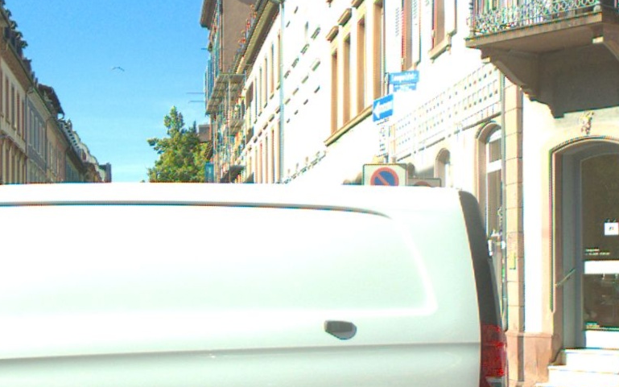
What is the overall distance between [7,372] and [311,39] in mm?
32810

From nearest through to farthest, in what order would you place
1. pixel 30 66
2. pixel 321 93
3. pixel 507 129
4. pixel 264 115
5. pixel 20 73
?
pixel 507 129 → pixel 321 93 → pixel 264 115 → pixel 20 73 → pixel 30 66

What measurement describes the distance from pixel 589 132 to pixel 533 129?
84cm

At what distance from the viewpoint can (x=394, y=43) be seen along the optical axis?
2561cm

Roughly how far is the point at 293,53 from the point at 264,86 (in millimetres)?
10590

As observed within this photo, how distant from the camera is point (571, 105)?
53.6 ft

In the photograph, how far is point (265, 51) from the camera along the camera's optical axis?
5363 centimetres

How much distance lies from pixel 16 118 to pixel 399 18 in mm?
43564

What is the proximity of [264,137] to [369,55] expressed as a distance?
25798 millimetres

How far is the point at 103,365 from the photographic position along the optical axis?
19.4 ft

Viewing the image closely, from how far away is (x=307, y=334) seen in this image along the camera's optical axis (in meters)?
5.92

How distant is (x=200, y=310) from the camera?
5991 millimetres

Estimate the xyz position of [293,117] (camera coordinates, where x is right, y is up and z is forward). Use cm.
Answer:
(-56, 242, 4378)

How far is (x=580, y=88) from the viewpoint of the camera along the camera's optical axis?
1621cm

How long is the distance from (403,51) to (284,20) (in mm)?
21976

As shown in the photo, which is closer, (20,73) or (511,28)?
(511,28)

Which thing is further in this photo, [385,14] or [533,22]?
[385,14]

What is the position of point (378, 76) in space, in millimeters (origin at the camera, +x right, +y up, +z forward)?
(1473, 2370, 28177)

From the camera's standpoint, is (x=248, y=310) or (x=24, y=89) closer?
(x=248, y=310)

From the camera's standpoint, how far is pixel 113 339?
594cm

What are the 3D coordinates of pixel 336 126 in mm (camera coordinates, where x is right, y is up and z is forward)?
(696, 1669, 34667)

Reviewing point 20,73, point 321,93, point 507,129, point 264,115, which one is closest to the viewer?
point 507,129

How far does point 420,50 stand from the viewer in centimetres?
2325
